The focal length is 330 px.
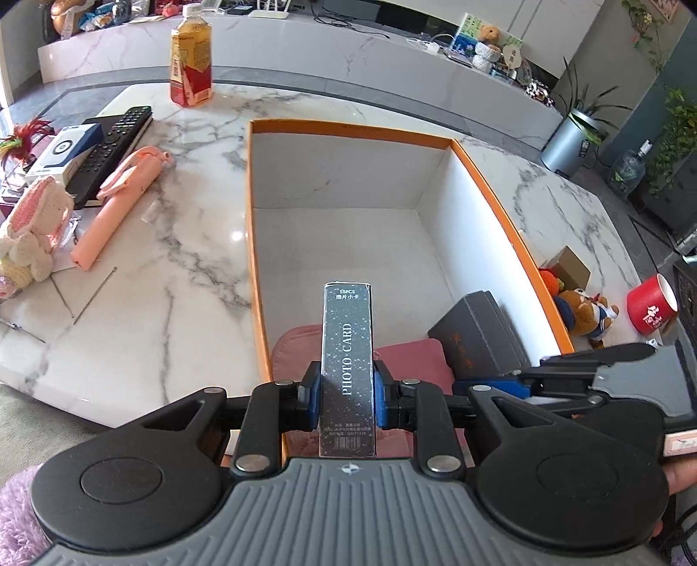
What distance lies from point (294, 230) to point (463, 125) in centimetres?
163.5

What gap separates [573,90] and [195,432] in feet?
7.612

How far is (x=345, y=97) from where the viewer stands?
1.396m

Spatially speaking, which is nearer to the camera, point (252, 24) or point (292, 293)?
point (292, 293)

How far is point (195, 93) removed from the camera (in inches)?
17.09

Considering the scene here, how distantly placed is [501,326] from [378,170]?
0.708ft

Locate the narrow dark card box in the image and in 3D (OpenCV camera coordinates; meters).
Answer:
(347,370), at (0.000, 0.031, 0.133)

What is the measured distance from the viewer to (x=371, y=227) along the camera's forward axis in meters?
0.388

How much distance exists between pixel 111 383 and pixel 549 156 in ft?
7.027

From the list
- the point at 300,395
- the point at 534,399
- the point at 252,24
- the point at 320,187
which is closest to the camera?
the point at 300,395

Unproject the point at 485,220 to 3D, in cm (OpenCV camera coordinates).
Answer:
(13.7, -7.5, 30.1)

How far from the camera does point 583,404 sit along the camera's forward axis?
0.399 ft

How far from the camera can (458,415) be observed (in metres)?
0.093

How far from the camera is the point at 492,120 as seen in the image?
5.121 feet

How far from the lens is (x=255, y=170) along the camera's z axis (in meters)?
0.311

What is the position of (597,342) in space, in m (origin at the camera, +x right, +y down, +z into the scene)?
(0.371, 0.070, 0.378)

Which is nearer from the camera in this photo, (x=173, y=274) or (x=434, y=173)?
(x=173, y=274)

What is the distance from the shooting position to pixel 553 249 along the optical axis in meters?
0.479
